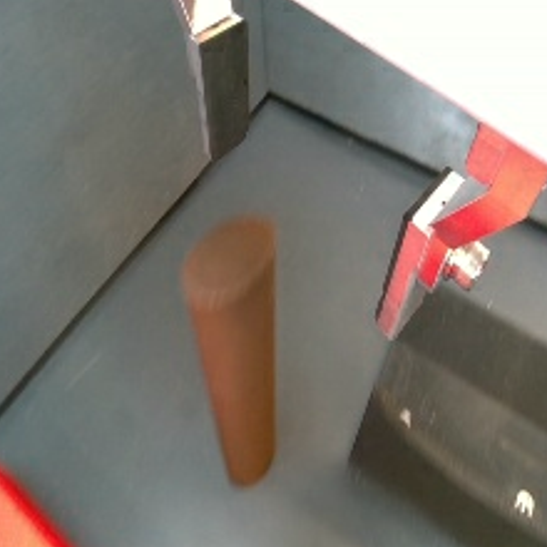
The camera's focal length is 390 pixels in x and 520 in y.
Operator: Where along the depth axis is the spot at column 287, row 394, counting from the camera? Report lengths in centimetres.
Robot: 26.8 centimetres
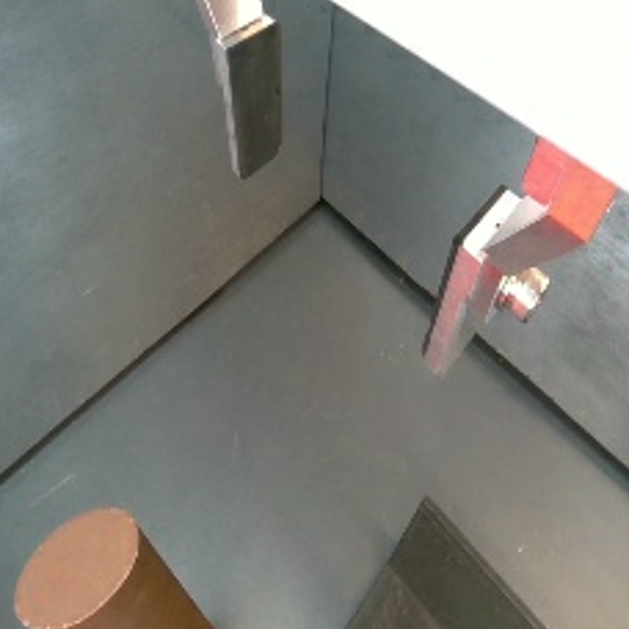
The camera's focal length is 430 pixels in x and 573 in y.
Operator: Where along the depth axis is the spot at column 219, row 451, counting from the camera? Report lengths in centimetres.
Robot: 30.1 centimetres
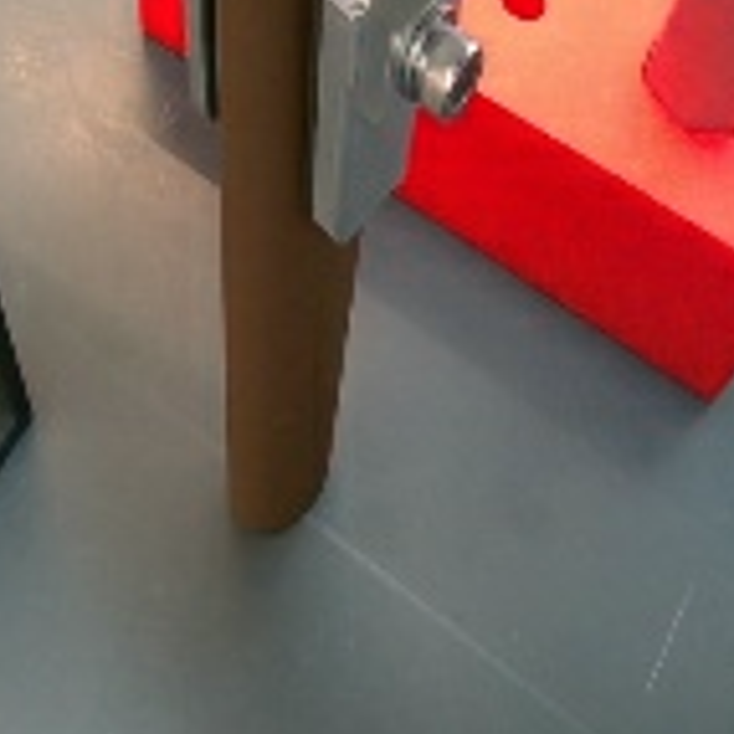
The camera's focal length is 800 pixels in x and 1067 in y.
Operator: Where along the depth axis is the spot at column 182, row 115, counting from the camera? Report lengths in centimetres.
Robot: 28.9 centimetres
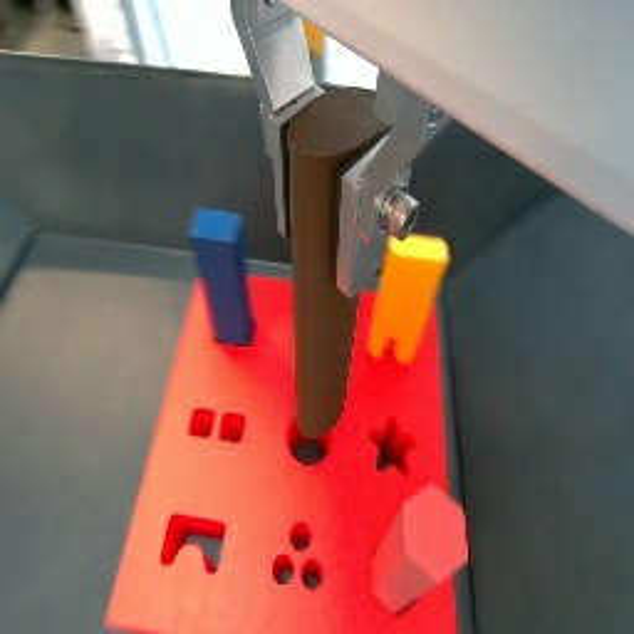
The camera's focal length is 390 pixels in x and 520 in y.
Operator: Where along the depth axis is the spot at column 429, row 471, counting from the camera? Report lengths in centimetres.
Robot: 29.8 centimetres
